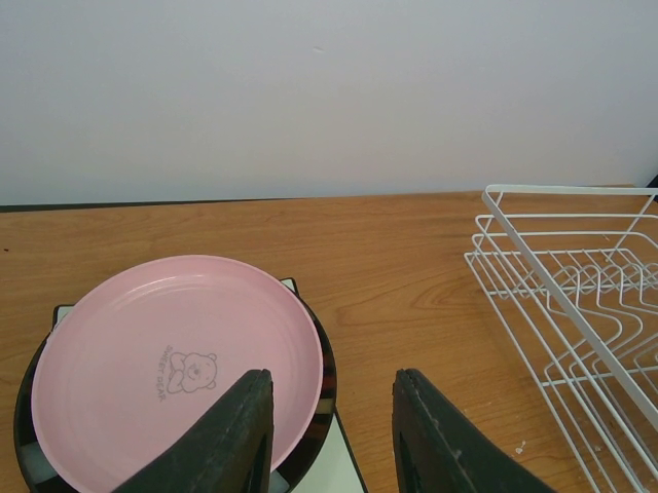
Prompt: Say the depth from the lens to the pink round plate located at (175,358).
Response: about 32.1 cm

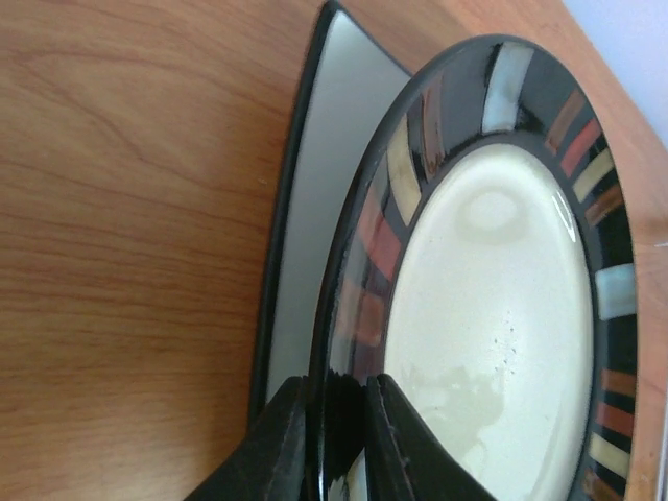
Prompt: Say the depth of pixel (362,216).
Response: about 9.2 cm

